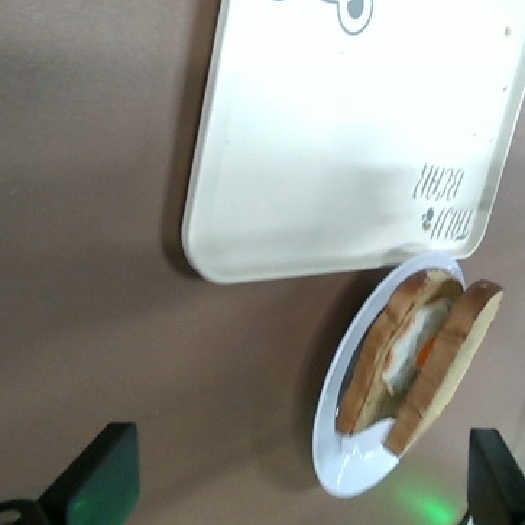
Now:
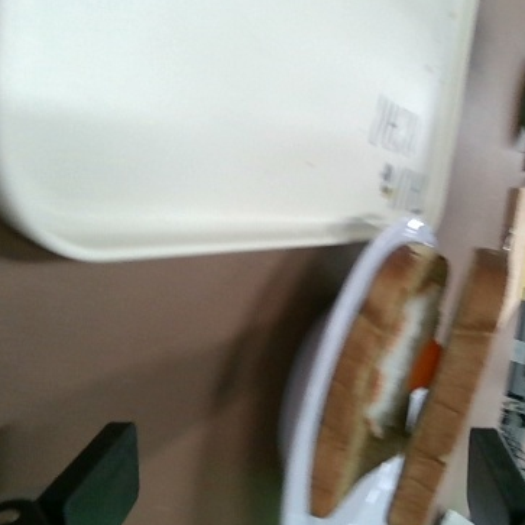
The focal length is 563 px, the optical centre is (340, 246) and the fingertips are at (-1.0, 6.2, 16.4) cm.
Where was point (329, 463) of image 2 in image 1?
[354, 403]
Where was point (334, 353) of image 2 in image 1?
[360, 336]
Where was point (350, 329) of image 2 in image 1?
[372, 323]
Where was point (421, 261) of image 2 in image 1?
[431, 284]
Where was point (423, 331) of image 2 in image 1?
[426, 330]
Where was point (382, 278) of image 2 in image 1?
[399, 293]
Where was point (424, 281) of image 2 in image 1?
[433, 297]
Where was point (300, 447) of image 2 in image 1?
[334, 389]
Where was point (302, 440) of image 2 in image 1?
[336, 385]
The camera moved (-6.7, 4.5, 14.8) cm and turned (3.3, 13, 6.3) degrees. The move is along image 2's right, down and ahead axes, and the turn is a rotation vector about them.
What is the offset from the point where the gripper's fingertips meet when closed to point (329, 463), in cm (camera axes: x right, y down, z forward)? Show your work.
Same point in image 1: (354, 403)
Lens distortion: small
Without the rotation = (354, 403) rotated by (-3.3, -13, -6.3) degrees = (244, 446)
Disparity in x = 244 - 329 = -85 px
Pixels from centre = 244 - 340 = -96 px
Depth = (focal length * move right - pixels from centre * move ahead) / disparity = (563 * (-6.7) - (-96) * 14.8) / (-85) = (-3772.1 - (-1420.8)) / (-85) = -2351.3 / (-85) = 27.7 cm
Right of the camera = (x - centre x) * depth / focal length = (329 - 340) * 27.7 / 563 = -0.5 cm
Down from the camera = (y - centre y) * depth / focal length = (463 - 246) * 27.7 / 563 = 10.7 cm
Offset = (right, down, depth) - fingertips = (-0.5, 10.7, 27.7) - (-1.0, 6.2, 16.4) = (0.5, 4.5, 11.3) cm
Between the fingers? no
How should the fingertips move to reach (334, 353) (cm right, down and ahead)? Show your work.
Same point in image 1: (360, 336)
Lens distortion: small
Without the rotation = (360, 336) rotated by (-3.3, -13, -6.3) degrees = (243, 376)
Disparity in x = 243 - 334 = -91 px
Pixels from centre = 243 - 340 = -97 px
Depth = (focal length * move right - pixels from centre * move ahead) / disparity = (563 * (-6.7) - (-97) * 14.8) / (-91) = (-3772.1 - (-1435.6)) / (-91) = -2336.5 / (-91) = 25.7 cm
Right of the camera = (x - centre x) * depth / focal length = (334 - 340) * 25.7 / 563 = -0.3 cm
Down from the camera = (y - centre y) * depth / focal length = (353 - 246) * 25.7 / 563 = 4.9 cm
Offset = (right, down, depth) - fingertips = (-0.3, 4.9, 25.7) - (-1.0, 6.2, 16.4) = (0.7, -1.3, 9.3) cm
Between the fingers? no
